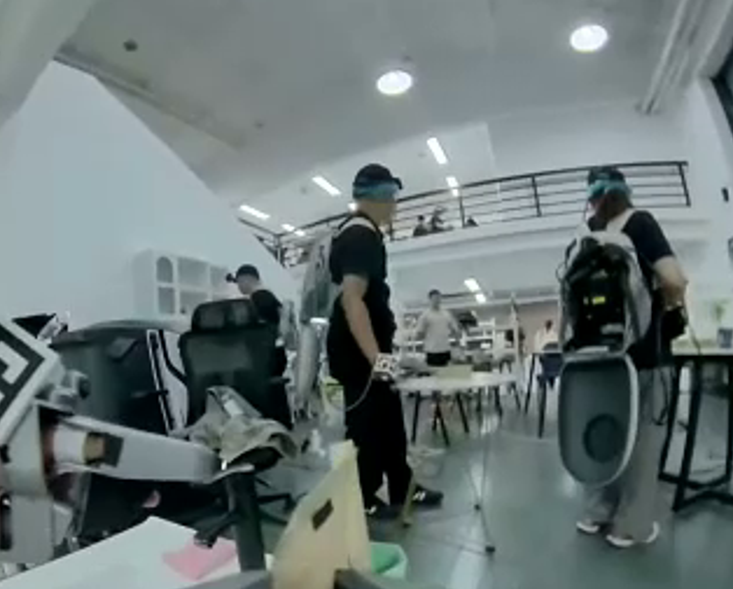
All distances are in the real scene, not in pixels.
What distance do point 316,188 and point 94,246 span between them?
6202 millimetres

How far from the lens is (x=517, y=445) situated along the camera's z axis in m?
2.518

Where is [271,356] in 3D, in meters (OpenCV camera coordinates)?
(-0.472, 0.299, 1.703)

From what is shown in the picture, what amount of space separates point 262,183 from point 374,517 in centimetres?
809.1

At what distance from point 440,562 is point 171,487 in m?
1.279

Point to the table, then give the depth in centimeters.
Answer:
(106, 580), 33.6 centimeters

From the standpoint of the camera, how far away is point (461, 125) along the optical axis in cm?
670.3

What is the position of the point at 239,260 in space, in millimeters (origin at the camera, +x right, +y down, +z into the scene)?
(-1526, -456, 4202)

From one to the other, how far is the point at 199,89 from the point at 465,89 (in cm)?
461.3

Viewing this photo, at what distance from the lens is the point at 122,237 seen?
2.750 meters

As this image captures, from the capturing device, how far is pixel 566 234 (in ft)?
18.762

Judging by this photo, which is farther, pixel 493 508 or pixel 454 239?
pixel 454 239

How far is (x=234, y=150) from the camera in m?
7.507

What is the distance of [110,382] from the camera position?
1246mm

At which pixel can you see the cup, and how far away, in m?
[384, 559], 0.321 m

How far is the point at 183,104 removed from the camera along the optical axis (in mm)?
6197

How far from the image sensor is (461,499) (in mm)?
1635

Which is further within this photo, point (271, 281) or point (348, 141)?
point (348, 141)

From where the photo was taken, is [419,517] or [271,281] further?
[271,281]
